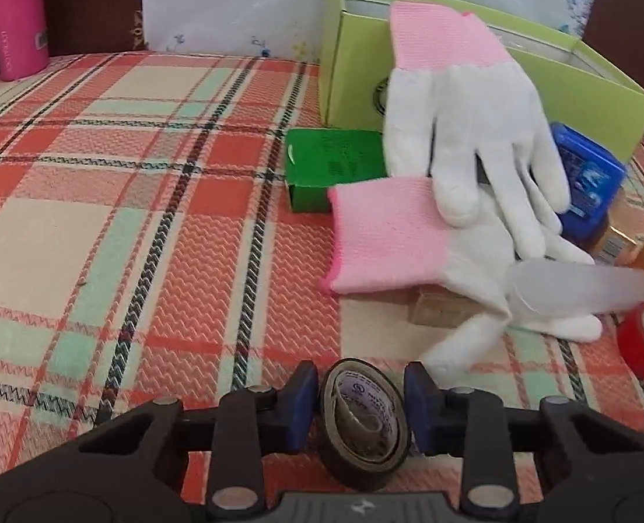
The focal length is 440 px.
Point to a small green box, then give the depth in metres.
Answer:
(336, 167), 0.239 metres

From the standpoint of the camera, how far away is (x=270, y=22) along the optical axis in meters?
0.398

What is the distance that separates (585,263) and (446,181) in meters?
0.087

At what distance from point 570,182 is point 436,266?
0.417 feet

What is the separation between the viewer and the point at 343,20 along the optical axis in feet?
0.796

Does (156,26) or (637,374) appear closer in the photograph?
(637,374)

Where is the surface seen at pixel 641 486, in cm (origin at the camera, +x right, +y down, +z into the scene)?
(5.1, 3.7, 4.9)

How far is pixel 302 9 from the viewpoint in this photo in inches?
15.24

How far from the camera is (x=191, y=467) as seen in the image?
0.131 metres

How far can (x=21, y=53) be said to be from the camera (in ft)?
1.124

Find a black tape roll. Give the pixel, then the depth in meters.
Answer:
(365, 429), 0.129 meters

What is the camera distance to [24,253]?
18.9 cm

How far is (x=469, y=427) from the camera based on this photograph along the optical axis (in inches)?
3.24

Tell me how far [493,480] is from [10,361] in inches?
7.26

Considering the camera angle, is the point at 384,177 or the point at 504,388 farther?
the point at 384,177

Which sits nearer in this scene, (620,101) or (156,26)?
(620,101)

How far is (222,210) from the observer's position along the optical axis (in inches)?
9.10

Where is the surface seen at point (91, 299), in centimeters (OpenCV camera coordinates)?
(-10.5, 1.7, 17.8)

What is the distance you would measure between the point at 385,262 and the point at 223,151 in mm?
141
